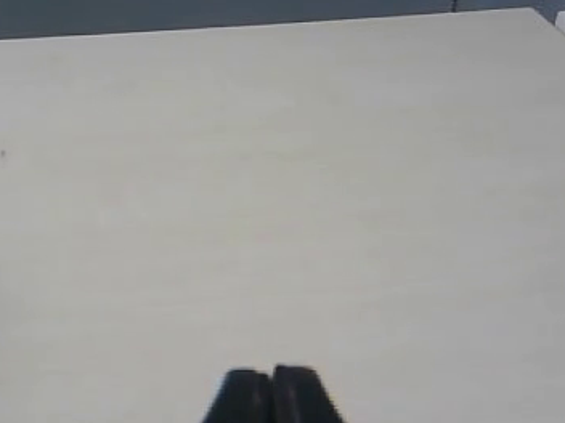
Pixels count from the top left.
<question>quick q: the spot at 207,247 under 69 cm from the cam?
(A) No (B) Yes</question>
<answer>B</answer>
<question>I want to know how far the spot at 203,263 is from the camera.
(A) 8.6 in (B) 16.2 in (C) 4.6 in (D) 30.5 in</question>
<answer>B</answer>
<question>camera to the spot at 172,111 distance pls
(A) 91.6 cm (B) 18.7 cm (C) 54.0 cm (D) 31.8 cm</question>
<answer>C</answer>
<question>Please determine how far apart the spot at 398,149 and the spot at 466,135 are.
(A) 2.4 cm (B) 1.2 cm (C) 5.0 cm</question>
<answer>C</answer>
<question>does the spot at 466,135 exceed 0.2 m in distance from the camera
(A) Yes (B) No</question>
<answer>A</answer>
